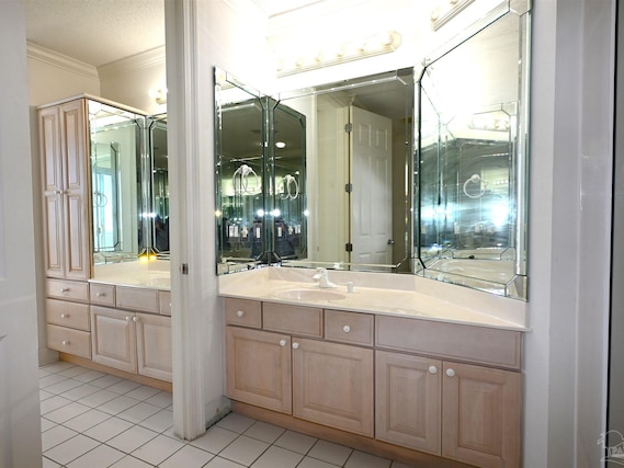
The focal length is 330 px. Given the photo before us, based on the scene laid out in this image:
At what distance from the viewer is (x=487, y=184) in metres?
1.59

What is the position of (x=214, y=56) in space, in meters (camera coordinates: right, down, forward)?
(-0.61, -1.10, 2.02)

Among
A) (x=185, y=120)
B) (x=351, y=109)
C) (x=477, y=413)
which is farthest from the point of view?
(x=351, y=109)

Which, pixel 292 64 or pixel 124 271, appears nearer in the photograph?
pixel 292 64

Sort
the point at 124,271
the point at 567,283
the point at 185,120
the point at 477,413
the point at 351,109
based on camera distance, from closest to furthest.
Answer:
the point at 567,283
the point at 477,413
the point at 185,120
the point at 351,109
the point at 124,271

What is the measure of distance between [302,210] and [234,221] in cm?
51

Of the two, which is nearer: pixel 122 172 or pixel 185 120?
pixel 185 120

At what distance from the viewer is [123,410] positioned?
2.20 meters

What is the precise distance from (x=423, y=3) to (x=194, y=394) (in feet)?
8.69

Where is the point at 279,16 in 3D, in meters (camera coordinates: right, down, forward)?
(-0.24, -1.60, 2.39)

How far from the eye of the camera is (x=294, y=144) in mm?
2461

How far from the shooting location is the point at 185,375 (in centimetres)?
186

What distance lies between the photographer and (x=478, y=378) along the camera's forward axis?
1430 mm

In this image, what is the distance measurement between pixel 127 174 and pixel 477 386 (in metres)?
3.18

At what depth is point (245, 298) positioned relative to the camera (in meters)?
1.99

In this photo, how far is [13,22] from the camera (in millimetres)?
1036

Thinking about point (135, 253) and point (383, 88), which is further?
point (135, 253)

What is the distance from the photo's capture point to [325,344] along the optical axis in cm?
177

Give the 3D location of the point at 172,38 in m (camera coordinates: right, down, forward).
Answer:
(-0.77, -1.08, 1.79)

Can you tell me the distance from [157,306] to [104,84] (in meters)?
2.41

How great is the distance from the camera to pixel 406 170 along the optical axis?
6.74 ft

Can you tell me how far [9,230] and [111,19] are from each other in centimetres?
217

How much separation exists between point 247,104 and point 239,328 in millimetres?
1589
